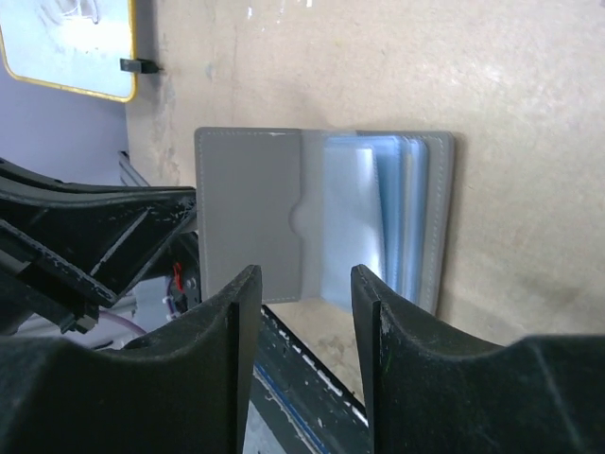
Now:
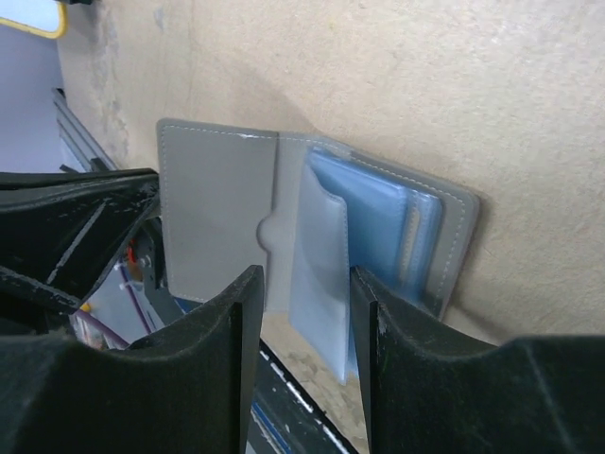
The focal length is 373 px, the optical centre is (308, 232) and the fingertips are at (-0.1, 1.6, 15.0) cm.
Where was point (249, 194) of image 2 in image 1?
[278, 180]
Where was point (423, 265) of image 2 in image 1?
[417, 206]
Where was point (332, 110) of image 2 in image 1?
[342, 106]
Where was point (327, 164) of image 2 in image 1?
[339, 144]
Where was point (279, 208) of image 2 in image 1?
[307, 194]
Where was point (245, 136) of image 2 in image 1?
[273, 134]
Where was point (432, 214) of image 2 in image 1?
[421, 155]
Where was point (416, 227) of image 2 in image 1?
[410, 171]
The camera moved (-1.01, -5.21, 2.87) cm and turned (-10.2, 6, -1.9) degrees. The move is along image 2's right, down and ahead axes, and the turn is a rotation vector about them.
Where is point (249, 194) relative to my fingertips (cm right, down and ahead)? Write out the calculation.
Match in image 1: (278, 180)
Lens distortion: small
With the camera's turn undone = (278, 180) rotated by (10.2, -6, 1.9) degrees = (239, 107)
Shift in y = 107 - 194 = -87 px
Pixels from centre = 107 - 232 = -125 px
Depth = (focal length · move down - pixels from centre · move ahead) / shift = (373 · (-5.21) - (-125) · 2.87) / (-87) = (-1943.33 - (-358.75)) / (-87) = -1584.58 / (-87) = 18.2 cm
Right of the camera = (x - centre x) · depth / focal length = (249 - 308) · 18.2 / 373 = -2.9 cm
Down from the camera = (y - centre y) · depth / focal length = (194 - 232) · 18.2 / 373 = -1.9 cm
Offset = (right, down, depth) - fingertips = (-2.9, -1.9, 18.2) - (-0.1, 1.6, 15.0) = (-2.8, -3.5, 3.2) cm
Is that point where the fingertips would close? no
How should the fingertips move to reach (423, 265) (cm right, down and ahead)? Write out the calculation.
Match in image 1: (417, 206)
Lens distortion: small
With the camera's turn undone = (417, 206) rotated by (10.2, -6, 1.9) degrees = (380, 142)
Shift in y = 142 - 265 = -123 px
Pixels from centre = 142 - 232 = -90 px
Depth = (focal length · move down - pixels from centre · move ahead) / shift = (373 · (-5.21) - (-90) · 2.87) / (-123) = (-1943.33 - (-258.3)) / (-123) = -1685.03 / (-123) = 13.7 cm
Right of the camera = (x - centre x) · depth / focal length = (423 - 308) · 13.7 / 373 = 4.2 cm
Down from the camera = (y - centre y) · depth / focal length = (265 - 232) · 13.7 / 373 = 1.2 cm
Offset = (right, down, depth) - fingertips = (4.2, 1.2, 13.7) - (-0.1, 1.6, 15.0) = (4.3, -0.4, -1.3) cm
Is that point where the fingertips would close? maybe
